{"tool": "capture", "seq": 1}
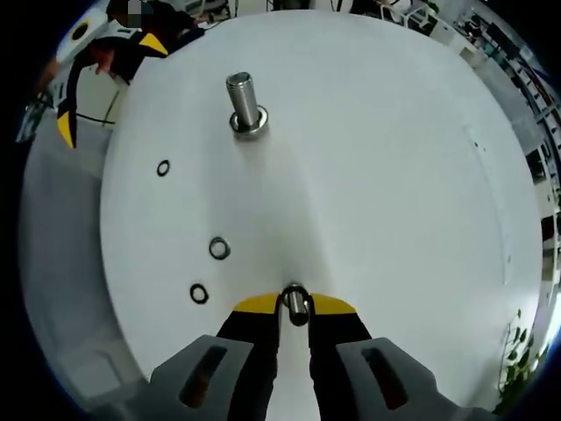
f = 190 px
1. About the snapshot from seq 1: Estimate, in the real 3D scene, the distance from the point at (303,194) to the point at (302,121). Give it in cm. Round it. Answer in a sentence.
A straight line from the point at (303,194) to the point at (302,121) would be 8 cm long.
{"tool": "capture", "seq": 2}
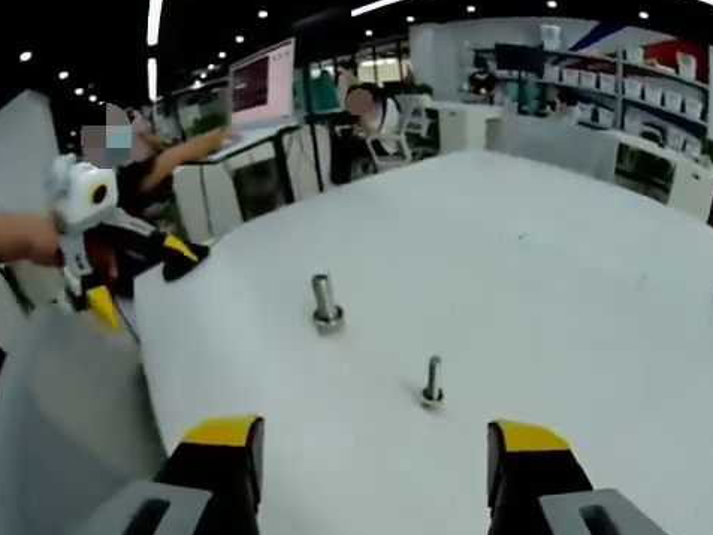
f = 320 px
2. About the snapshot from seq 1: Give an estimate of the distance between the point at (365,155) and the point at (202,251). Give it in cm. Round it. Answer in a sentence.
Going straight from the point at (365,155) to the point at (202,251) covers 17 cm.
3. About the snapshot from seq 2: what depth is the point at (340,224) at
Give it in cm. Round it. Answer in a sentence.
In camera coordinates, the point at (340,224) has a depth of 60 cm.
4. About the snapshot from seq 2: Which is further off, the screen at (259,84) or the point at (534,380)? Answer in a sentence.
Measured from the camera, the farther of the screen at (259,84) and the point at (534,380) is the screen at (259,84).
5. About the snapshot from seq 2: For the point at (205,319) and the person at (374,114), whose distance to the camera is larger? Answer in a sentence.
Checking the point at (205,319) against the person at (374,114), the farther from the camera turns out to be the person at (374,114).
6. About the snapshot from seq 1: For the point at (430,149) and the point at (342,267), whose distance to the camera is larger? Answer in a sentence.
Between the point at (342,267) and the point at (430,149), the one that lies farther from the camera is the point at (430,149).
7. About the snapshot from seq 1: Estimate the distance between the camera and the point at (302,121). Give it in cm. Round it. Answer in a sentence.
Seen from the camera, the point at (302,121) lies at a depth of 17 cm.
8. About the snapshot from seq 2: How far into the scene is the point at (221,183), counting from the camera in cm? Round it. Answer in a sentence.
The point at (221,183) appears at a camera distance of 191 cm.
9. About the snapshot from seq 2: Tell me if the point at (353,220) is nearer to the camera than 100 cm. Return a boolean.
true
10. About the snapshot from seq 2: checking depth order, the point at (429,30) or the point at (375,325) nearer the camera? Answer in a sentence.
Of the two, the point at (429,30) and the point at (375,325), the one nearest the camera is the point at (375,325).
